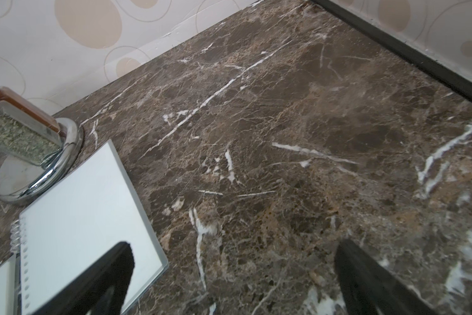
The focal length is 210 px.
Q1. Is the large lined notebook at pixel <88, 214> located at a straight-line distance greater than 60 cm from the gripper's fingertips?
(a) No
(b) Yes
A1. (a) No

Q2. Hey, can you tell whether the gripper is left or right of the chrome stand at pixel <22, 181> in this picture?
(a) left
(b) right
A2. (b) right

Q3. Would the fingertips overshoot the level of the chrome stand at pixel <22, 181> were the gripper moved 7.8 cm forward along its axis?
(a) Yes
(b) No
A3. (b) No

